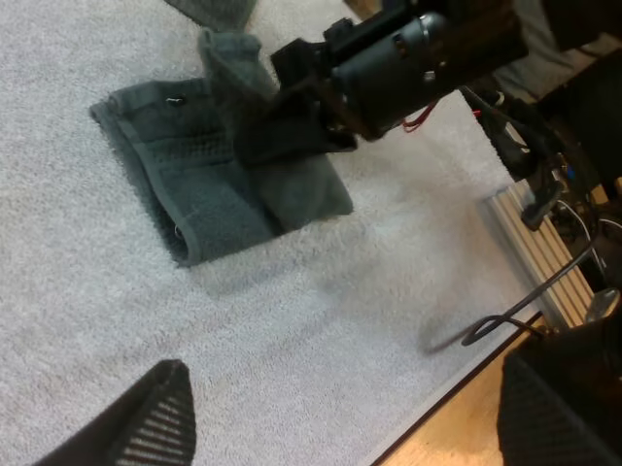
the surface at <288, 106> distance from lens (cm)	35.0
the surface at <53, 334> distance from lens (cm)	32.6
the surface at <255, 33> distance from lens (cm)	51.9
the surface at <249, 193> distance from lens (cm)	42.4
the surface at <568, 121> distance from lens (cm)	135.4
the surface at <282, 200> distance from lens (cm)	42.1
